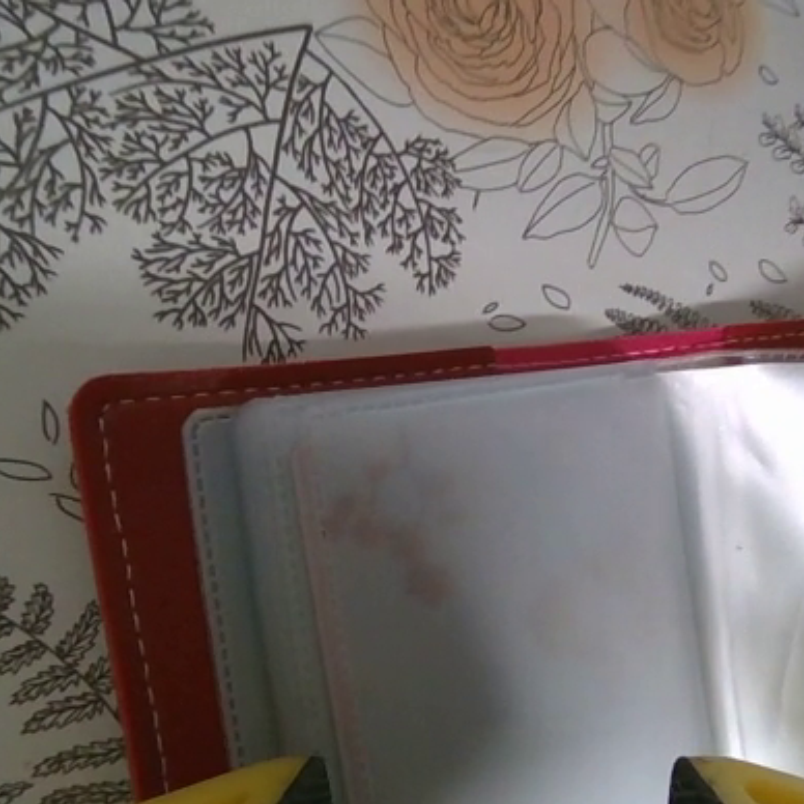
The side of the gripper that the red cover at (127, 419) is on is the left.
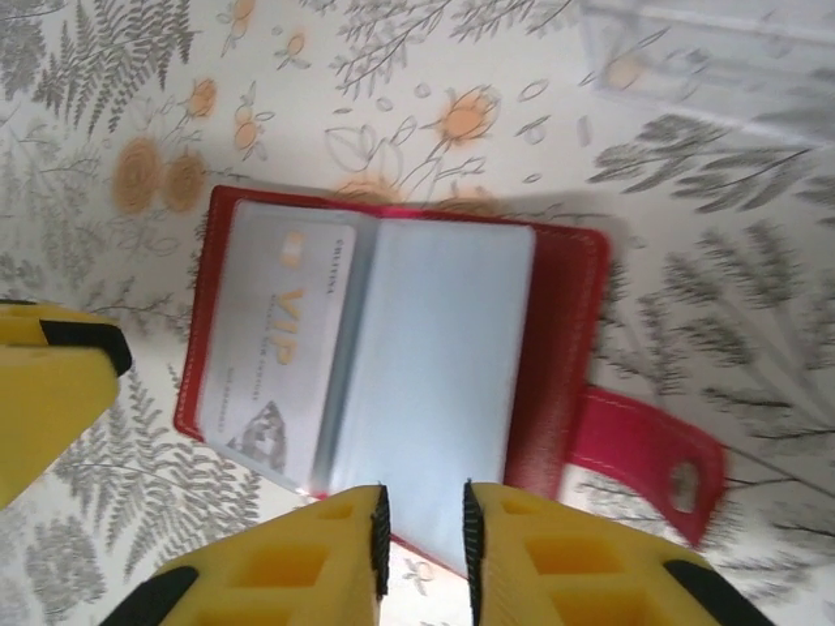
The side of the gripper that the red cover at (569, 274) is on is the right.
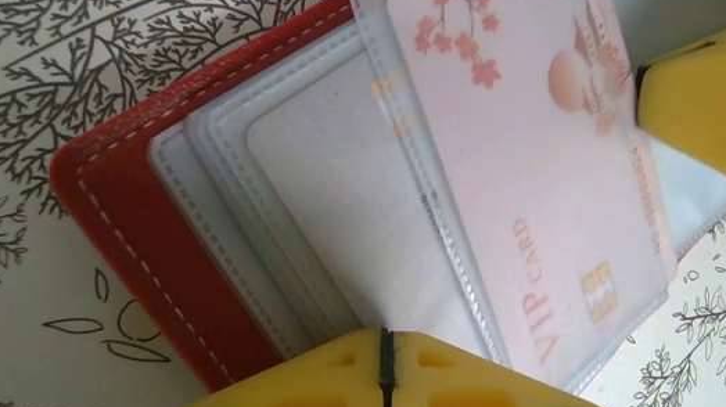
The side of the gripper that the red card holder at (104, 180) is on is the left.
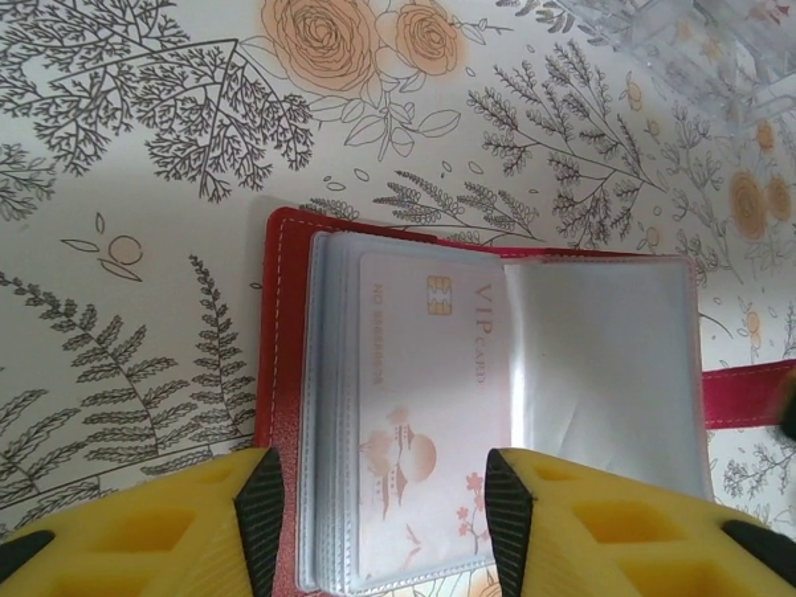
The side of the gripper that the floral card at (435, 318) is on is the right.
